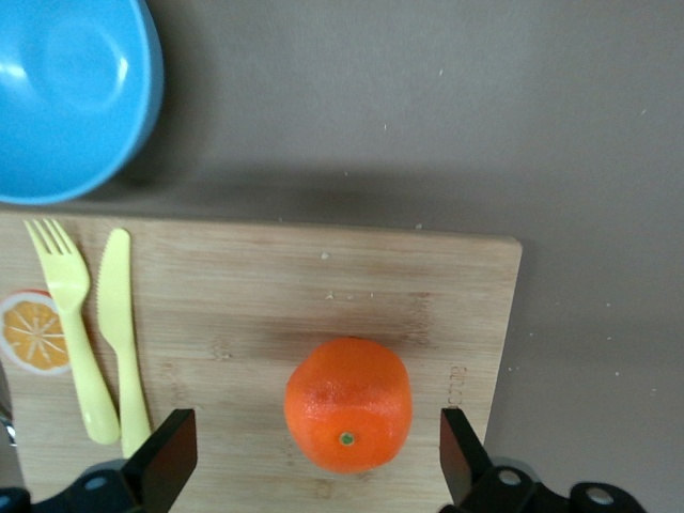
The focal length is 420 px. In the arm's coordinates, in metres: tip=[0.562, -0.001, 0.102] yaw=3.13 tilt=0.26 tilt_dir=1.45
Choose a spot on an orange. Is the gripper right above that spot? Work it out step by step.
Orange: pixel (347, 394)
Where the gripper would land: (332, 310)
Offset right in the picture: about 0.010 m
Offset up in the picture: about -0.024 m
Picture right, in the arm's axes = (cos(yaw), sin(yaw)) = (cos(3.13), sin(3.13)) = (-1.000, 0.012)
Picture up, in the arm's axes = (-sin(yaw), cos(yaw)) = (-0.012, -1.000)
Move = offset right * picture right + offset up * picture up = 0.010 * (-1.000, 0.012) + (-0.024) * (-0.012, -1.000) = (-0.010, 0.024) m
Goal = tip + move = (0.562, -0.001) + (-0.010, 0.024) = (0.552, 0.023) m
Length of the move = sqrt((-0.010)^2 + 0.024^2) = 0.026 m
Lined up (within 0.02 m)? 0.026 >= 0.02, so no
